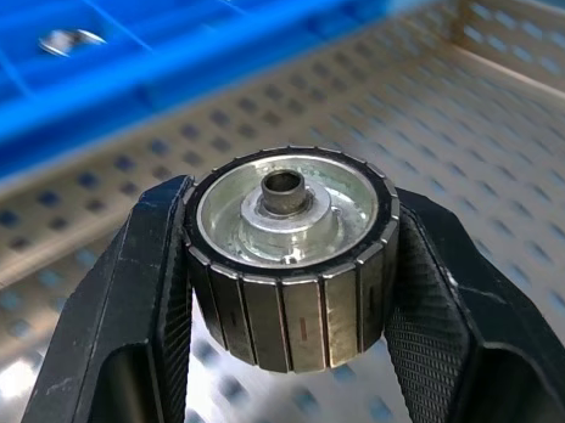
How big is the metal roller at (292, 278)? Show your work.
True size: about 4.0 cm
Edge pixels: (292, 147), (292, 370)
Apparent size = 370 - 147 = 223 px
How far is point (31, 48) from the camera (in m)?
0.256
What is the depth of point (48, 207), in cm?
17.0
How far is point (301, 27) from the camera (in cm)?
22.6
